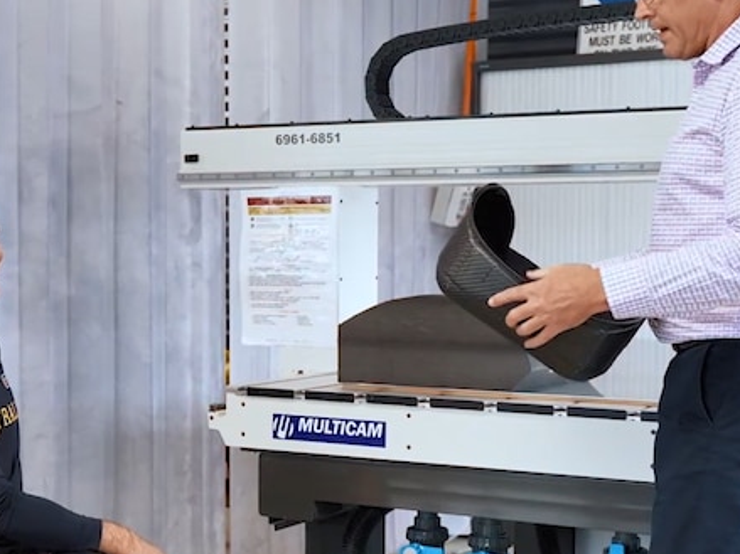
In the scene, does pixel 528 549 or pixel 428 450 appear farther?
pixel 528 549

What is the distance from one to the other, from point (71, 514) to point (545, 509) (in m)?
0.91

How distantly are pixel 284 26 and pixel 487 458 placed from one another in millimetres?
2089

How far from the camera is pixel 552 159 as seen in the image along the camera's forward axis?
8.54 feet

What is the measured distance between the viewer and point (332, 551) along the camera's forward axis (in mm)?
3123

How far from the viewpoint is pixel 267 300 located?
11.9 feet

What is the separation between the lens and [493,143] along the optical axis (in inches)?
105

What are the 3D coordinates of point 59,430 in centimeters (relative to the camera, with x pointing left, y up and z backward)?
(81, -40, -363)

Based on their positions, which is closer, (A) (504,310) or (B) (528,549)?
(A) (504,310)

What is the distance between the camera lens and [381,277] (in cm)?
508

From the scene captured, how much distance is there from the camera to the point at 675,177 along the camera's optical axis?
193 cm

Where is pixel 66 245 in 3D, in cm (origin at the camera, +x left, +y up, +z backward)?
(79, 8, -365)

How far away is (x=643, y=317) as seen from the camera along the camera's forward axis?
1.91 meters

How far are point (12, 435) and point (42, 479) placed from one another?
0.95 m

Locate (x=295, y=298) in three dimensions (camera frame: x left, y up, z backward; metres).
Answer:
(0.19, -0.06, -3.52)

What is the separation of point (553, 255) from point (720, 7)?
134 inches

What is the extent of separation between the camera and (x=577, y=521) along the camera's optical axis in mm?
2678

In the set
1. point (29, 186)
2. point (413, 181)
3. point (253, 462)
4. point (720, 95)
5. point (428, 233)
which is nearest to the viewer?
point (720, 95)

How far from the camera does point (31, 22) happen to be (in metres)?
3.52

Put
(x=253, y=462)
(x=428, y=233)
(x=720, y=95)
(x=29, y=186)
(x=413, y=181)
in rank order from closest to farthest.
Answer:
1. (x=720, y=95)
2. (x=413, y=181)
3. (x=29, y=186)
4. (x=253, y=462)
5. (x=428, y=233)

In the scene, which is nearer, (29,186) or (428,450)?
(428,450)

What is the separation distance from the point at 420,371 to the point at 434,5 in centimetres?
268

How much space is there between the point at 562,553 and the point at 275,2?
1.94 m
